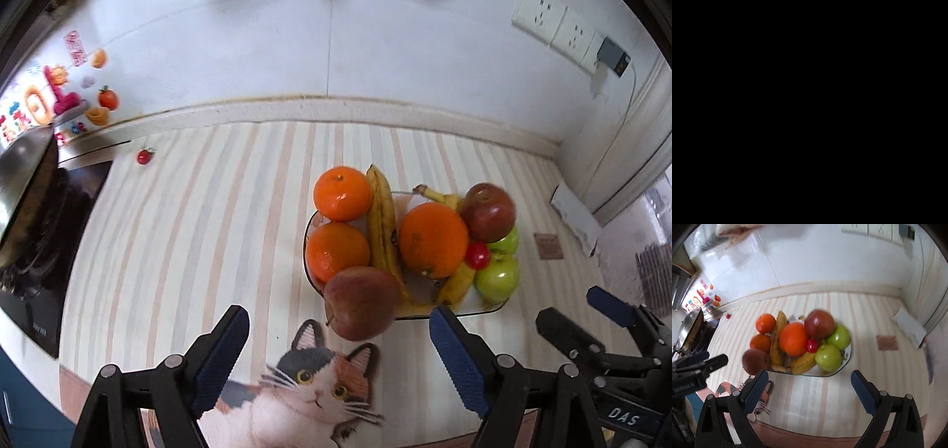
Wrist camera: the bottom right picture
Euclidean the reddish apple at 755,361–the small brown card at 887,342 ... 34.9 centimetres.
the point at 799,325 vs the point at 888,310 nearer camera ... The point at 799,325.
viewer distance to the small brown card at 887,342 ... 25.4 centimetres.
